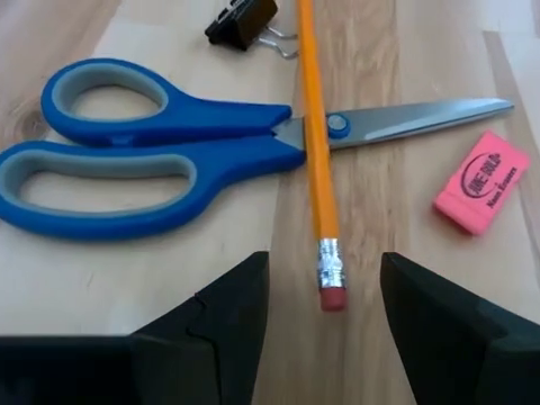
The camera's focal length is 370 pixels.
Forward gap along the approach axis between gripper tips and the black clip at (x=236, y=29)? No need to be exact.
7 centimeters
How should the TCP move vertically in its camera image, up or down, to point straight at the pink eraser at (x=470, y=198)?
up
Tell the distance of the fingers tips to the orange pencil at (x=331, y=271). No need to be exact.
1 centimeter
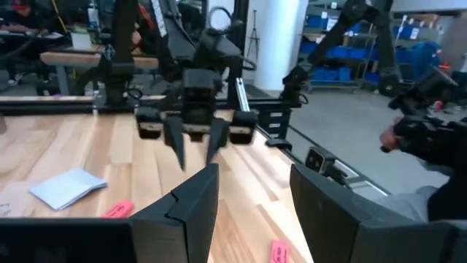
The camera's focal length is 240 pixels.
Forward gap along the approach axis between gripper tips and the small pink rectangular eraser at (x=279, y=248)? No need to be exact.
12 centimeters
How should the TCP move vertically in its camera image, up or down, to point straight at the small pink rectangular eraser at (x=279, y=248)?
down
